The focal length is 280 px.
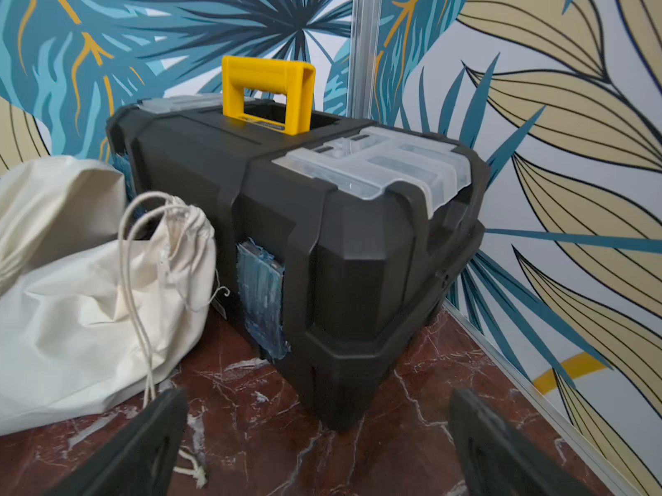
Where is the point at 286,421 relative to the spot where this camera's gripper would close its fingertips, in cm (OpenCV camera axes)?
(-3.4, 8.7, 13.9)

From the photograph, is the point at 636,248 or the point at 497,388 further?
the point at 497,388

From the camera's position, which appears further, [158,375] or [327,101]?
[327,101]

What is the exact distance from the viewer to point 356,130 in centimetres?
26.0

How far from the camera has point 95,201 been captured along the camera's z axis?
0.29m

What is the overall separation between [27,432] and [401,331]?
303mm

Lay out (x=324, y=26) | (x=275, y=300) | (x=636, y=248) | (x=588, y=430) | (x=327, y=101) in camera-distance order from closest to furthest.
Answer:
(x=275, y=300), (x=636, y=248), (x=588, y=430), (x=324, y=26), (x=327, y=101)

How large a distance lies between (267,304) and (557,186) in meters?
0.28

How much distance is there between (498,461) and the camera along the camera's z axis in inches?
2.93

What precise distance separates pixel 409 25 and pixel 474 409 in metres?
0.46

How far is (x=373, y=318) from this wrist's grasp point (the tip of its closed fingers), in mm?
65

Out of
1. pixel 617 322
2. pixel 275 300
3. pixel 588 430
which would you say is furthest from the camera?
pixel 588 430

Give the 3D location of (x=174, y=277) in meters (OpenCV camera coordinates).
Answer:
(-0.103, 0.018, 0.178)

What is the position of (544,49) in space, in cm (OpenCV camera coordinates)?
(18.6, -16.2, 25.2)

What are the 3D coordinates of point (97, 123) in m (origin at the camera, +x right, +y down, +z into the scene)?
(-0.358, -0.178, 0.403)

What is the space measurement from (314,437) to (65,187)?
12.27 inches

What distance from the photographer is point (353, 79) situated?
0.51 metres

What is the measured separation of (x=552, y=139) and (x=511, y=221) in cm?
8.3

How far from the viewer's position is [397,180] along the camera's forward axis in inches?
6.50

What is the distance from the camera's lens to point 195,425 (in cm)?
22.6

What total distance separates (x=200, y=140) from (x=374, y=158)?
5.68 inches

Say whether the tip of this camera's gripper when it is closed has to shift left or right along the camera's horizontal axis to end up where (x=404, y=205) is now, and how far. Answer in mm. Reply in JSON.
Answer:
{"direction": "right", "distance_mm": 44}

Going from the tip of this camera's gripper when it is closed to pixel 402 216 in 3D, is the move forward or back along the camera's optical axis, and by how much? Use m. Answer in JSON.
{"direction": "forward", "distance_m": 0.055}

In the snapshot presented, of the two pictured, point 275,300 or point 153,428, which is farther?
point 275,300

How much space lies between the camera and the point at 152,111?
30.0 cm

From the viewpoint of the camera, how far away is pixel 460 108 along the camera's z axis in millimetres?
343

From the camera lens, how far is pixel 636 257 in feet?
0.74
